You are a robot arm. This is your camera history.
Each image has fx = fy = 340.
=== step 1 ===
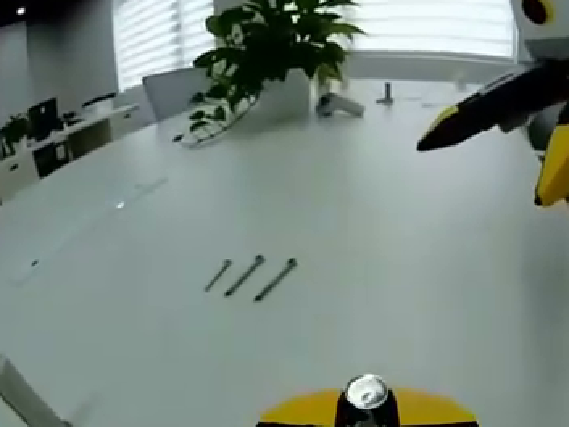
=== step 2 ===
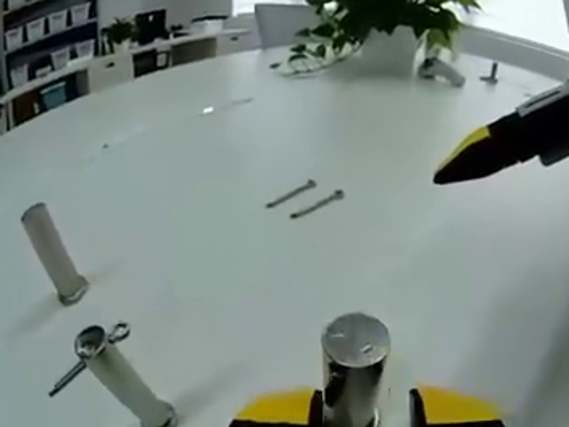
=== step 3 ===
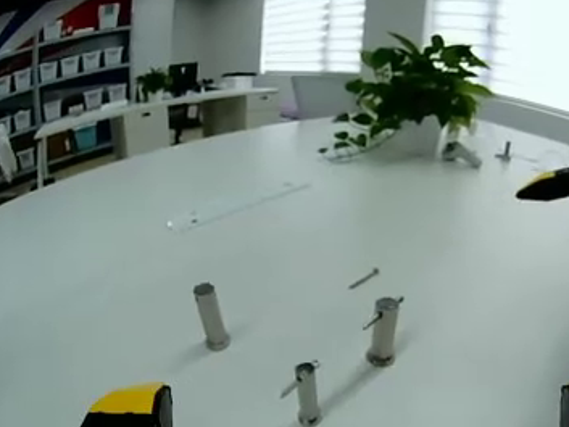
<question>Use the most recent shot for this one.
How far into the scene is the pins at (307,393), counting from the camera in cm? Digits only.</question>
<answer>21.0</answer>
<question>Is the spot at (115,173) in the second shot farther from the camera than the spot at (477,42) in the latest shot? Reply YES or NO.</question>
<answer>NO.</answer>
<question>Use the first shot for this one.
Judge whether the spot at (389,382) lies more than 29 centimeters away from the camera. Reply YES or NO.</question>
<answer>NO.</answer>
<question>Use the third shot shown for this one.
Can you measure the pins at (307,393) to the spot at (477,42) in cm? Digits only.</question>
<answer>273.0</answer>
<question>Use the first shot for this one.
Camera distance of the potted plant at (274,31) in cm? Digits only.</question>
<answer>73.3</answer>
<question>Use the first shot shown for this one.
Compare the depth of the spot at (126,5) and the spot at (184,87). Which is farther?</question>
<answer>spot at (126,5)</answer>
